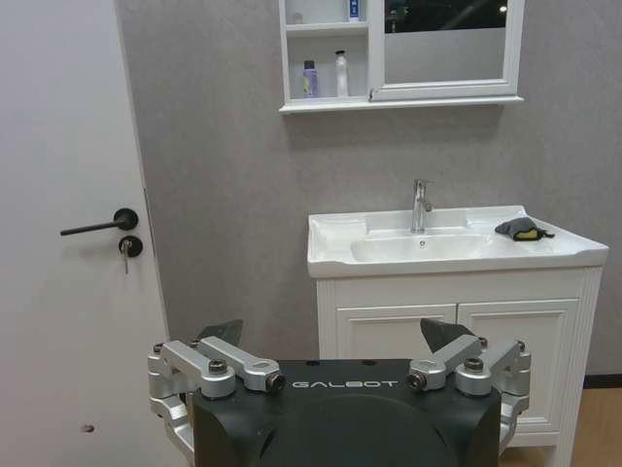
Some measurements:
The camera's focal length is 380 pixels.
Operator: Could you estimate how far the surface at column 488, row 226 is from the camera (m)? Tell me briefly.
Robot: 1.39 m.
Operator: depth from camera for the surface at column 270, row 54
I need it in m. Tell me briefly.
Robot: 1.30 m, roughly.
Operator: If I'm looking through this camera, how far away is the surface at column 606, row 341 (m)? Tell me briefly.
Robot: 1.60 m, roughly.
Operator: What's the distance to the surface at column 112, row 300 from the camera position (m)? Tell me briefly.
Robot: The depth is 0.92 m.
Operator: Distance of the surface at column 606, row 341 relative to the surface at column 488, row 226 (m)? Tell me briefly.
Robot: Best guess: 0.80 m.
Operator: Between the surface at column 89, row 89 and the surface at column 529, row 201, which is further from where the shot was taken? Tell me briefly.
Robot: The more distant is the surface at column 529, row 201.
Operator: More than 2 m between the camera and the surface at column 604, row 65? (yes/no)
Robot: no
